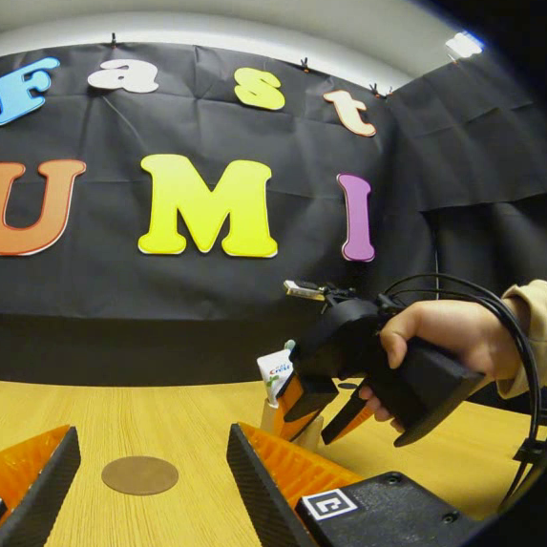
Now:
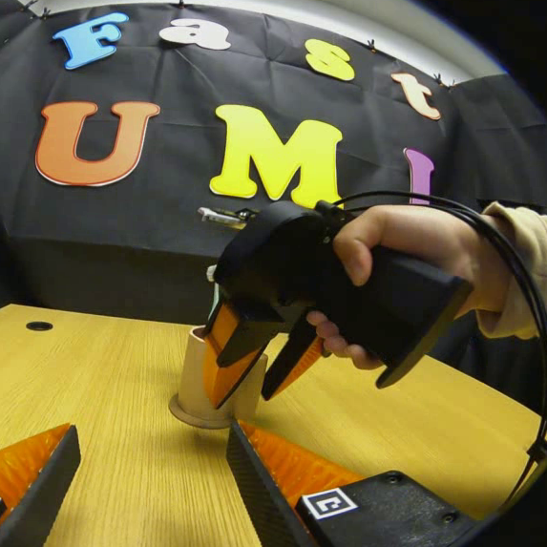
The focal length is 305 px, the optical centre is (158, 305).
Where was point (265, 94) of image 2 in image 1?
[192, 137]
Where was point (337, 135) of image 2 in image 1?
[266, 172]
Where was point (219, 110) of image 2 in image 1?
[144, 161]
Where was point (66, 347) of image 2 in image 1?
[9, 418]
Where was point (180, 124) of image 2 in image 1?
[107, 181]
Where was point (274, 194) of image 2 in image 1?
[204, 246]
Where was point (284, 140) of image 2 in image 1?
[211, 187]
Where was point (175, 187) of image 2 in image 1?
[103, 250]
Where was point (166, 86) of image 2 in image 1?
[93, 139]
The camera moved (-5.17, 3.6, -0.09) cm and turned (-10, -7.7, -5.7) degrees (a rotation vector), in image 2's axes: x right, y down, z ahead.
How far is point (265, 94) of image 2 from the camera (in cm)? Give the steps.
In image 1: (192, 137)
Lens distortion: too large to triangulate
Depth by eye ≈ 57.7 cm
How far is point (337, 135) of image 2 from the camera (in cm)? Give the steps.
In image 1: (266, 172)
Lens distortion: too large to triangulate
Depth by eye ≈ 59.1 cm
